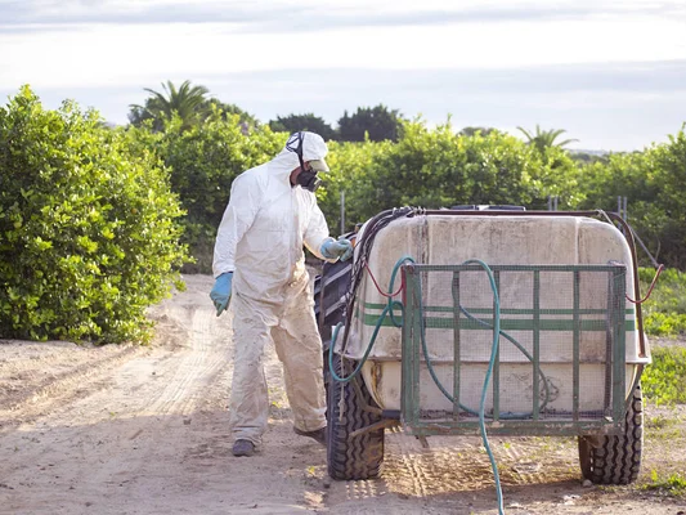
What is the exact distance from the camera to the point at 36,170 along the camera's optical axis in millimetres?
11857

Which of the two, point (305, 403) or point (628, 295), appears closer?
point (628, 295)

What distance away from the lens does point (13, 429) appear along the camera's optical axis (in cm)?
829

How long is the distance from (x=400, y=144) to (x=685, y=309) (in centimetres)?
921

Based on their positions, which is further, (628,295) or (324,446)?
(324,446)

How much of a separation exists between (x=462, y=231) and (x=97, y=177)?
761 centimetres

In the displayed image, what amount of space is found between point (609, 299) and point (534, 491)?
148cm

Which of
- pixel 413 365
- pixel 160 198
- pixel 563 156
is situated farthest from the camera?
pixel 563 156

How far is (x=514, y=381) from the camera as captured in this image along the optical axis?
6173mm

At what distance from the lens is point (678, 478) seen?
22.1 ft

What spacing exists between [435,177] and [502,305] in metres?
17.5

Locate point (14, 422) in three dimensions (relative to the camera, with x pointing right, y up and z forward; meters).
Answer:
(-2.62, -1.32, 8.55)

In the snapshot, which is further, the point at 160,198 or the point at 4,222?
the point at 160,198

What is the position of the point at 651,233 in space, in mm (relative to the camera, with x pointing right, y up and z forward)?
(7175, 553, 25014)

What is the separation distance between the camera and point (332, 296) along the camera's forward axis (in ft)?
29.2

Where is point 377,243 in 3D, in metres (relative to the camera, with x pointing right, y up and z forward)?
(0.20, 0.08, 6.31)

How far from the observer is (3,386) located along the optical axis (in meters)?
9.96

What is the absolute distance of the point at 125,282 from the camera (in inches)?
530

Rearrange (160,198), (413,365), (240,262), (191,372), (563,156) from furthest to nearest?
(563,156) → (160,198) → (191,372) → (240,262) → (413,365)

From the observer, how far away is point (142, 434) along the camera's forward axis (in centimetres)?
829

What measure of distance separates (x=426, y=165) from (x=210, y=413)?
14.9 meters

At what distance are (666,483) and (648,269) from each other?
50.8 feet

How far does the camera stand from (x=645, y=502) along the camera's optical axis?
634cm
